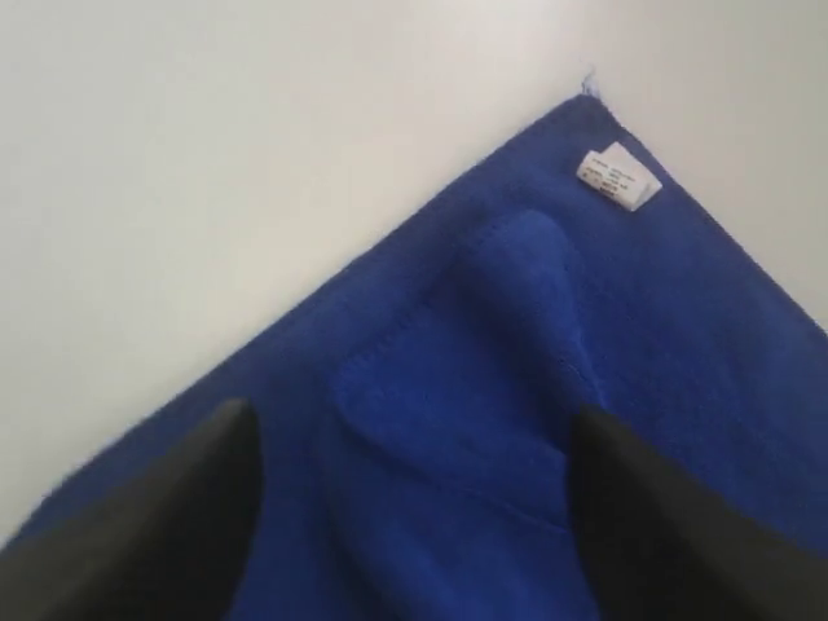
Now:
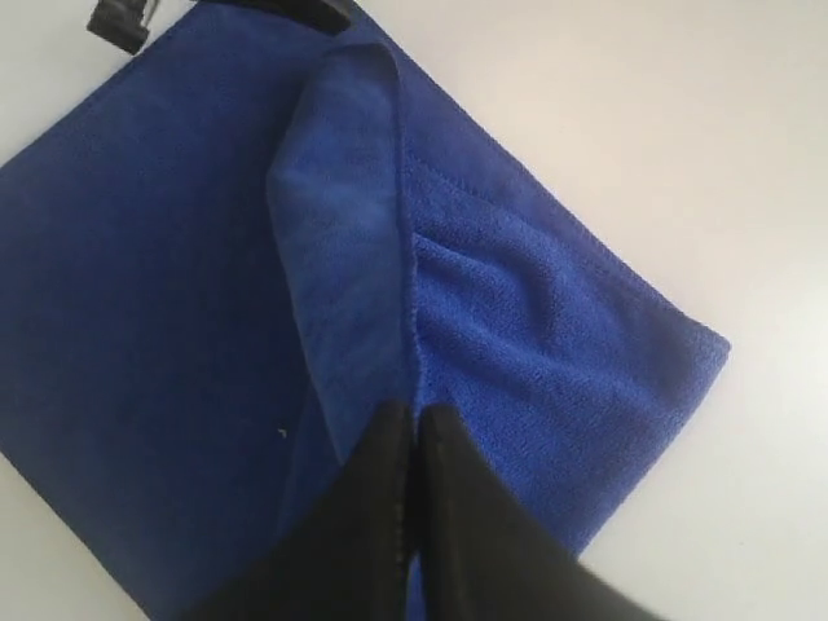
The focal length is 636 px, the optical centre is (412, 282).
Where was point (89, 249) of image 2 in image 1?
out of view
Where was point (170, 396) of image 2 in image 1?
out of view
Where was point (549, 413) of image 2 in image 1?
out of view
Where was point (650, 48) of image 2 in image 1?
out of view
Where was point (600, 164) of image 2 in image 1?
out of view
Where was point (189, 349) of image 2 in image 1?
out of view
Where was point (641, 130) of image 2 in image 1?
out of view
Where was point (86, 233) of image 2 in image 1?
out of view
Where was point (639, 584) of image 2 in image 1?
out of view
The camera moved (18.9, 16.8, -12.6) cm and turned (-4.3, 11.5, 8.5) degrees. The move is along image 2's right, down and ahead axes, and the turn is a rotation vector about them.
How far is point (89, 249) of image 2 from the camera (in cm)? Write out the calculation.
In image 1: out of view, so can't triangulate
Depth ≈ 33.0 cm
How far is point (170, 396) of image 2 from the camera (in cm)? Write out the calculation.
In image 1: out of view, so can't triangulate
Depth ≈ 31.5 cm
